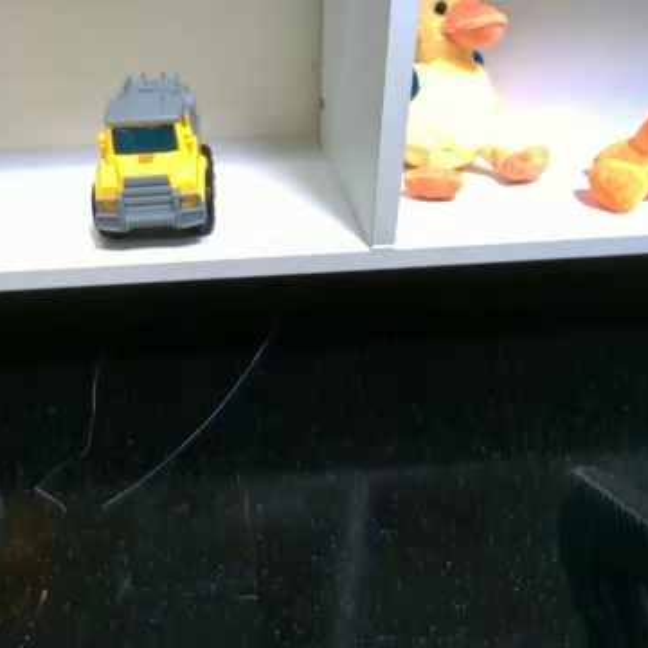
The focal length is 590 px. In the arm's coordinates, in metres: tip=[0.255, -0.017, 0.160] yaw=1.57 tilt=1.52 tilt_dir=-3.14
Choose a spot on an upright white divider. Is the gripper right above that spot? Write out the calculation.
Upright white divider: pixel (359, 108)
Going straight down, the gripper lands: below the picture
Offset right in the picture ≈ 0.046 m
Offset up in the picture ≈ 0.264 m
Picture right, in the arm's axes = (cos(yaw), sin(yaw)) = (cos(1.57), sin(1.57)) = (0.001, 1.000)
Picture up, in the arm's axes = (-sin(yaw), cos(yaw)) = (-1.000, 0.001)
Move = offset right · picture right + offset up · picture up = 0.046 · (0.001, 1.000) + 0.264 · (-1.000, 0.001) = (-0.264, 0.046) m
New position = tip + move = (0.255, -0.017) + (-0.264, 0.046) = (-0.009, 0.029) m
Distance to move = √((-0.264)² + 0.046²) = 0.268 m
Lined up (within 0.02 m)? 0.268 ≥ 0.02, so no
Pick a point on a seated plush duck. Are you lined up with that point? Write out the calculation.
Seated plush duck: pixel (459, 99)
Going straight down, the gripper lands: below the picture
Offset right in the picture ≈ 0.113 m
Offset up in the picture ≈ 0.318 m
Picture right, in the arm's axes = (cos(yaw), sin(yaw)) = (cos(1.57), sin(1.57)) = (0.001, 1.000)
Picture up, in the arm's axes = (-sin(yaw), cos(yaw)) = (-1.000, 0.001)
Move = offset right · picture right + offset up · picture up = 0.113 · (0.001, 1.000) + 0.318 · (-1.000, 0.001) = (-0.318, 0.113) m
New position = tip + move = (0.255, -0.017) + (-0.318, 0.113) = (-0.063, 0.096) m
Distance to move = √((-0.318)² + 0.113²) = 0.337 m
Lined up (within 0.02 m)? 0.337 ≥ 0.02, so no
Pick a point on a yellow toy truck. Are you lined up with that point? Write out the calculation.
Yellow toy truck: pixel (157, 161)
Going straight down, the gripper lands: below the picture
Offset right in the picture ≈ -0.056 m
Offset up in the picture ≈ 0.221 m
Picture right, in the arm's axes = (cos(yaw), sin(yaw)) = (cos(1.57), sin(1.57)) = (0.001, 1.000)
Picture up, in the arm's axes = (-sin(yaw), cos(yaw)) = (-1.000, 0.001)
Move = offset right · picture right + offset up · picture up = -0.056 · (0.001, 1.000) + 0.221 · (-1.000, 0.001) = (-0.221, -0.056) m
New position = tip + move = (0.255, -0.017) + (-0.221, -0.056) = (0.034, -0.073) m
Distance to move = √((-0.221)² + (-0.056)²) = 0.228 m
Lined up (within 0.02 m)? 0.228 ≥ 0.02, so no
